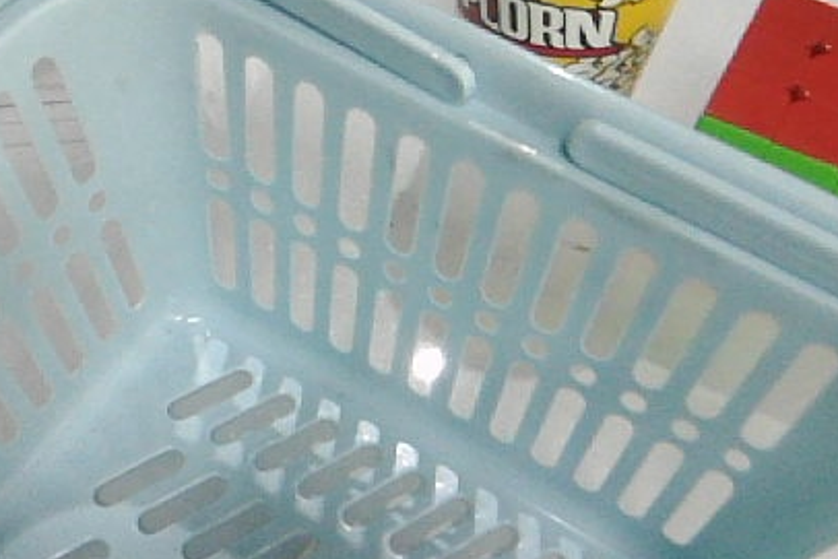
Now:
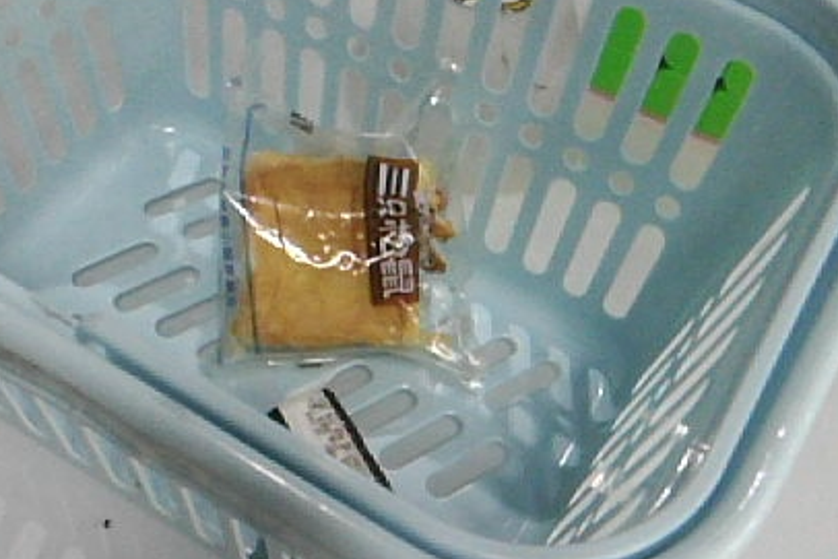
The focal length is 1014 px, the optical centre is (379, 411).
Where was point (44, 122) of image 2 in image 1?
[60, 340]
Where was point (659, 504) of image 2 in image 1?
out of view
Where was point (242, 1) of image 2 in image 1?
[270, 214]
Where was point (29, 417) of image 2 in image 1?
out of view
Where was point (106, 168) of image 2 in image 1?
[127, 365]
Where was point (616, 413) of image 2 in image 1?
out of view
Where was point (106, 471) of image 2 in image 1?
out of view
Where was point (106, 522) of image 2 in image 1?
out of view
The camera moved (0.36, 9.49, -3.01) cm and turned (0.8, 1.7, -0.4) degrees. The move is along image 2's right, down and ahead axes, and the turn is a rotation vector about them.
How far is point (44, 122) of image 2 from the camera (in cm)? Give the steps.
Match in image 1: (60, 340)
Lens distortion: small
Corrected for the turn = (60, 340) rotated by (-0.8, -1.7, 0.4) degrees = (27, 351)
Parallax in y = 351 - 122 = 229 px
Pixels from centre = 351 - 411 = -60 px
Depth = (focal length * move down - pixels from centre * move ahead) / parallax = (1014 * 9.49 - (-60) * (-3.01)) / 229 = (9622.86 - 180.6) / 229 = 9442.26 / 229 = 41.2 cm
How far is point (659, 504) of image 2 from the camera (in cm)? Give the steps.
Match in image 1: out of view, so can't triangulate
Estimated depth ≈ 20.9 cm
